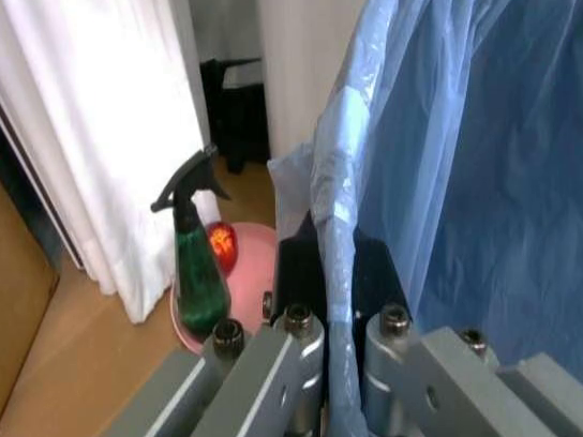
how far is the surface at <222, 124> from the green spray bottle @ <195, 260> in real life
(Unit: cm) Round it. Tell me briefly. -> That's roughly 38 centimeters.
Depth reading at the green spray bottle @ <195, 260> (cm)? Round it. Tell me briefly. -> The green spray bottle @ <195, 260> sits about 46 centimeters away.
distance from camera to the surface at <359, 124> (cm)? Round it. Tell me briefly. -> The depth is 10 centimeters.
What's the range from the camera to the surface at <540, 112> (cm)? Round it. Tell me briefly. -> The depth is 18 centimeters.
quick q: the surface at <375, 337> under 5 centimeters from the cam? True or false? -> False.
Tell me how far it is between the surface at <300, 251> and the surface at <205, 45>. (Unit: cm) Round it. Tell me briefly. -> About 82 centimeters, straight-line.
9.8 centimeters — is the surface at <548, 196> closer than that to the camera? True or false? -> False.
